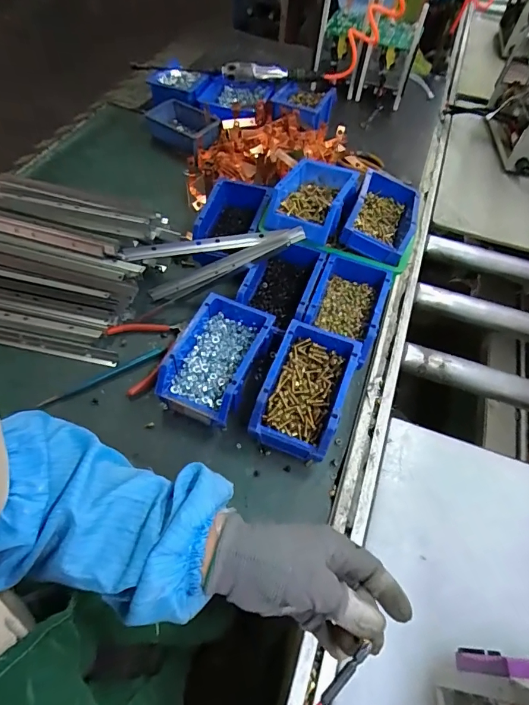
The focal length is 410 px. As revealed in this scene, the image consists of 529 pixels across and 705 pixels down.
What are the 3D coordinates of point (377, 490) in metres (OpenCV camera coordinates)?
(0.145, 0.178, 0.531)

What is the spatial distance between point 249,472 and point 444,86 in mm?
1266

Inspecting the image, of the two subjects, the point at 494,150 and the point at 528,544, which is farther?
the point at 494,150

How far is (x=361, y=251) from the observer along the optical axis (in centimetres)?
63.8

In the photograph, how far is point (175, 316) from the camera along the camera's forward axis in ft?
2.12

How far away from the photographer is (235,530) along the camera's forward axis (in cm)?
30.1

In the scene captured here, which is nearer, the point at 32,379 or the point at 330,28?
the point at 32,379

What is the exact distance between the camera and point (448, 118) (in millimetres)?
1086

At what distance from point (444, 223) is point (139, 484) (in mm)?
796

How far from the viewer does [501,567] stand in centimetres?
49.1

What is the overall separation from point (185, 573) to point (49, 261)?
0.53 metres

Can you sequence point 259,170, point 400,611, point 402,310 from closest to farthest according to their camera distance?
point 400,611, point 402,310, point 259,170

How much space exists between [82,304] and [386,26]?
39.25 inches

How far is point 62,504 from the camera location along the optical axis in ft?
0.93

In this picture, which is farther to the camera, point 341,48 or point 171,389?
point 341,48

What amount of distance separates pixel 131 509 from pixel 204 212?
0.51 meters

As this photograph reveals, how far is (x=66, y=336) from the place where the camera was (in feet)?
1.97

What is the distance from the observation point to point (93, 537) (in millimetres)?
290

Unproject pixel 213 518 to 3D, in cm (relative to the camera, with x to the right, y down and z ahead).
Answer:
(-3.8, 12.2, 30.3)

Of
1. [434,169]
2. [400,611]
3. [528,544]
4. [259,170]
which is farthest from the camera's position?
[434,169]

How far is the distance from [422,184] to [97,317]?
29.08 inches

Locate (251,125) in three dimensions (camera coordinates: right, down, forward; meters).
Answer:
(-0.030, -0.502, 0.908)

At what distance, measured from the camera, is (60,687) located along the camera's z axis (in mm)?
214
